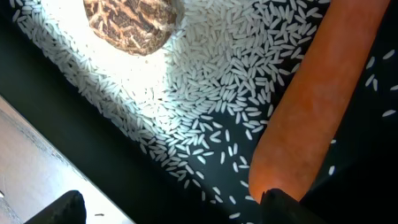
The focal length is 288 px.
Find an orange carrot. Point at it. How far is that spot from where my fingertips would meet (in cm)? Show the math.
Where the fingertips would meet: at (171, 205), depth ≈ 9.5 cm
Orange carrot: at (331, 76), depth ≈ 12.6 cm
Ahead = object depth - fingertip depth = 12.6 - 9.5 = 3.1 cm
Right of the fingertips ≈ 7.1 cm
Down from the fingertips ≈ -4.6 cm
Straight-line distance = √(ahead² + right² + down²) = √(3.1² + 7.1² + (-4.6)²) = 9.0 cm
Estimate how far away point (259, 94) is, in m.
0.15
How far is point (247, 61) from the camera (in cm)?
14.9
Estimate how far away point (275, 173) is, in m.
0.13
